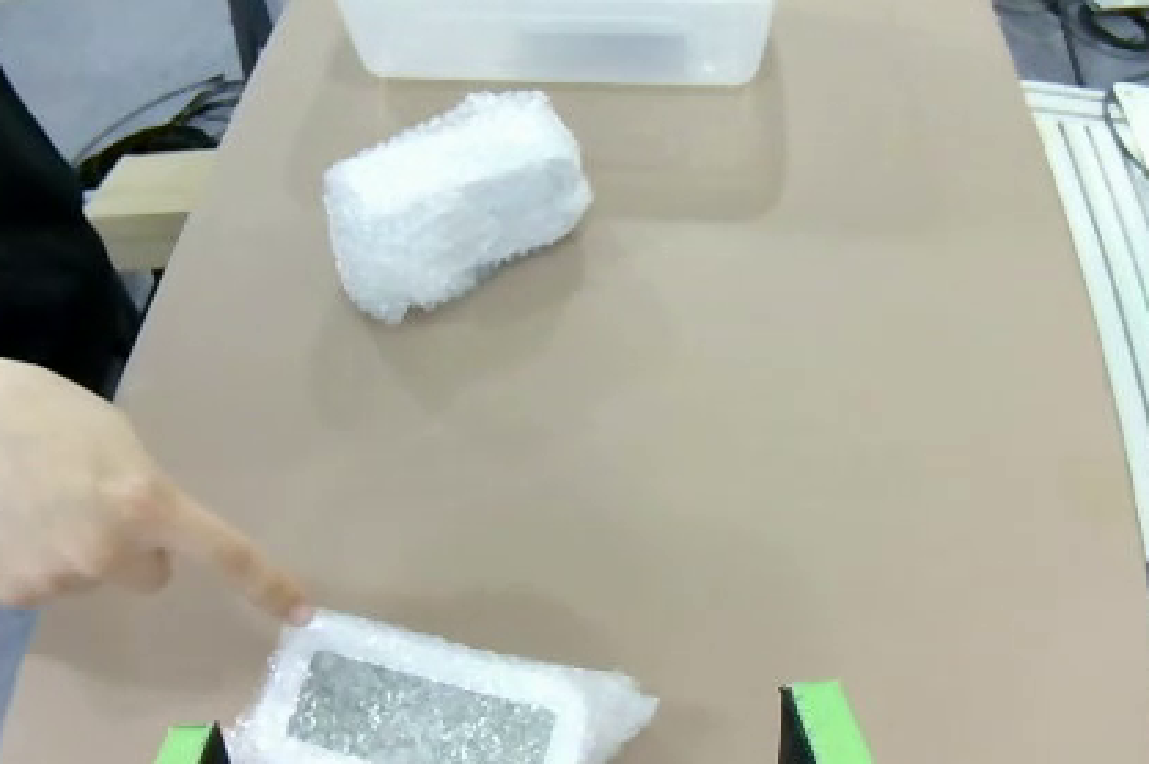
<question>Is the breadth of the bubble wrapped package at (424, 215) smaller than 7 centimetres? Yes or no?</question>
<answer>no</answer>
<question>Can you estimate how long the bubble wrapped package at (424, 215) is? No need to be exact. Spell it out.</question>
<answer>fifteen centimetres</answer>
